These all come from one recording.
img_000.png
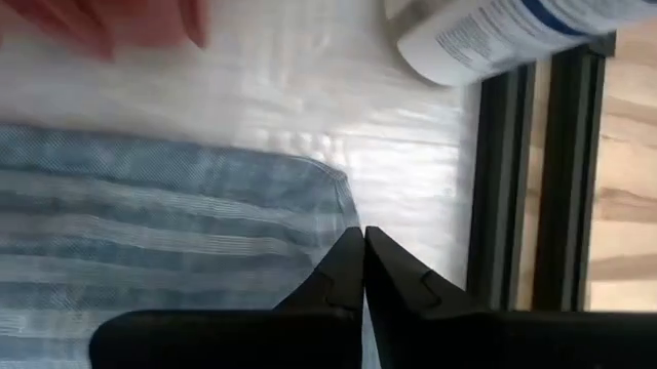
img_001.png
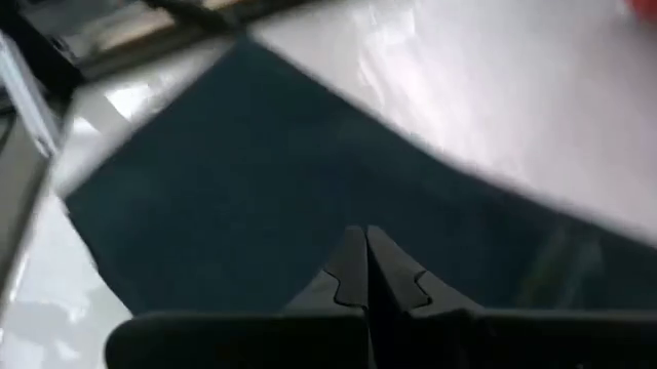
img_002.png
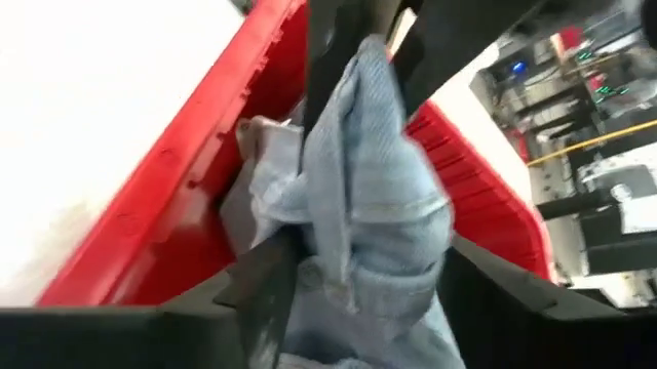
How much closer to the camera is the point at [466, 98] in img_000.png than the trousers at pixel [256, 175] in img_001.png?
9 centimetres.
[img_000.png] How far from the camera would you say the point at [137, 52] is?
14 centimetres.
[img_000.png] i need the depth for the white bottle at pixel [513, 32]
11 centimetres.
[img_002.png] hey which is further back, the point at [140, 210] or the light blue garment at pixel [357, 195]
The point at [140, 210].
